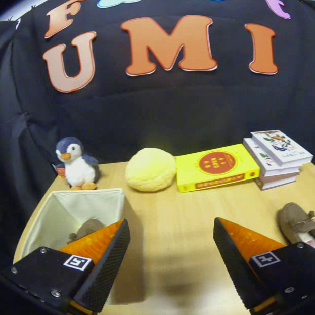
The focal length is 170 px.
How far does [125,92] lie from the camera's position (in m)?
0.65

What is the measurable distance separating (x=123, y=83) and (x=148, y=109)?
17.2 centimetres

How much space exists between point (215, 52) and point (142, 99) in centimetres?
39.0

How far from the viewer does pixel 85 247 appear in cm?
9.2

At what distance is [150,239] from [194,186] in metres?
0.23

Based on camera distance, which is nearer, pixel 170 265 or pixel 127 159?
pixel 170 265

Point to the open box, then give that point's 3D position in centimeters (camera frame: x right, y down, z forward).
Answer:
(73, 214), at (-22.6, 17.1, 37.6)

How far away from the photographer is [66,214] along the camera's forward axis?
368 millimetres

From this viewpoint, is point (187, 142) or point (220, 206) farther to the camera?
point (187, 142)

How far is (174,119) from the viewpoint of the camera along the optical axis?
0.70 metres

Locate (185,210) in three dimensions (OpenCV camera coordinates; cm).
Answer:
(7.8, 17.3, 44.3)

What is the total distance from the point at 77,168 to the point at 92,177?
0.217 ft

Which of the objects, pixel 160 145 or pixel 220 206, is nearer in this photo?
pixel 220 206

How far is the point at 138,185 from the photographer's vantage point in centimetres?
50.1

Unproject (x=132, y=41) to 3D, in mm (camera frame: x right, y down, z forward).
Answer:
(-115, -532, 503)

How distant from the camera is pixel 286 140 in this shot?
52.6cm

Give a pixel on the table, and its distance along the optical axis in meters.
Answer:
[171, 219], 0.422 meters

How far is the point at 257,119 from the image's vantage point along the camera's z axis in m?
0.67

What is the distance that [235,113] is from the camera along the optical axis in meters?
0.67
